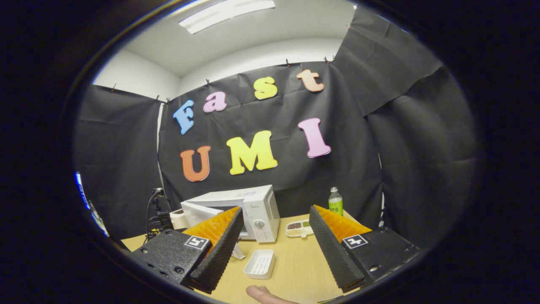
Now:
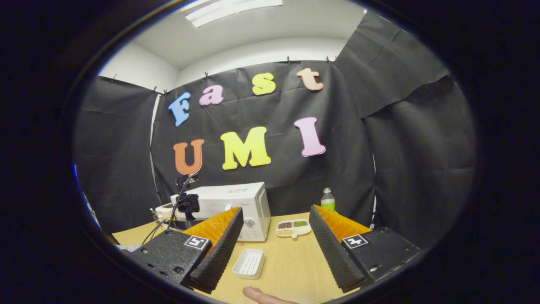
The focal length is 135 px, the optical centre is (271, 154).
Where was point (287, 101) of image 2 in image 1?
[290, 103]
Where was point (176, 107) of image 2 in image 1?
[180, 115]
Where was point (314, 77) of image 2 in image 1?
[314, 78]
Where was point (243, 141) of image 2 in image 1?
[249, 145]
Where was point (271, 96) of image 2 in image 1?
[274, 99]
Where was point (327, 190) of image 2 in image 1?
[334, 189]
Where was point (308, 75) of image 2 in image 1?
[308, 77]
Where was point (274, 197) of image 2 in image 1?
[283, 199]
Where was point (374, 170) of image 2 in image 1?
[380, 167]
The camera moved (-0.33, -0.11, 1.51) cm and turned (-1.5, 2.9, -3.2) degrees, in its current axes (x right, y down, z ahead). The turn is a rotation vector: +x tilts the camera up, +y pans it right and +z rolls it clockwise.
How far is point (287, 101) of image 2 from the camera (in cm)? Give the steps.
In image 1: (290, 103)
Lens distortion: too large to triangulate
Estimated depth ≈ 92.4 cm
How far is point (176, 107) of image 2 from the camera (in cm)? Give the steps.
In image 1: (180, 115)
Lens distortion: too large to triangulate
Estimated depth ≈ 97.3 cm
